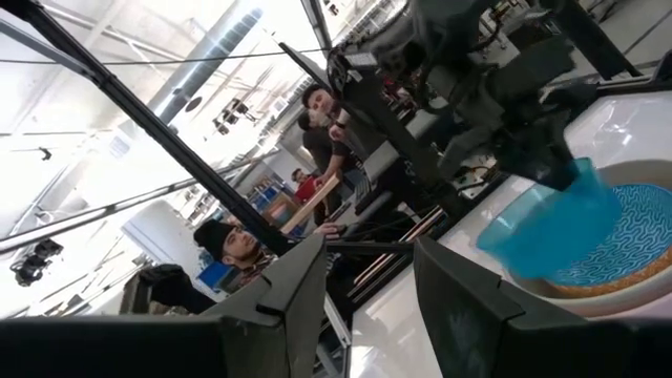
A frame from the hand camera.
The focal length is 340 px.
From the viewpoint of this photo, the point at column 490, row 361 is 6.1cm away.
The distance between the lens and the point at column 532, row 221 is 30.0cm.
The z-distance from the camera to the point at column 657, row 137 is 44.3cm.
